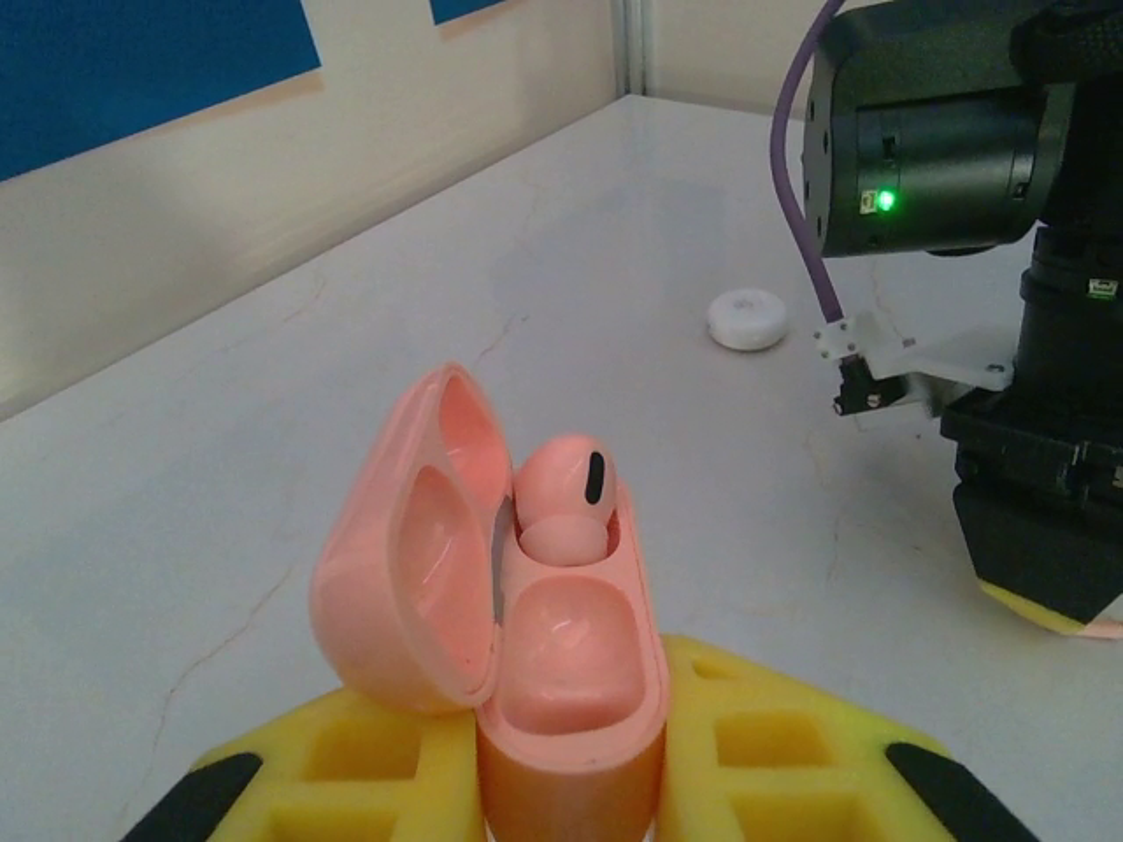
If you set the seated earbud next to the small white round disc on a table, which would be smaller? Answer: seated earbud
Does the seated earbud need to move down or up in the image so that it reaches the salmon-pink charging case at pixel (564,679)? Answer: down
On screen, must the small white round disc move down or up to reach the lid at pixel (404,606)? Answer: down
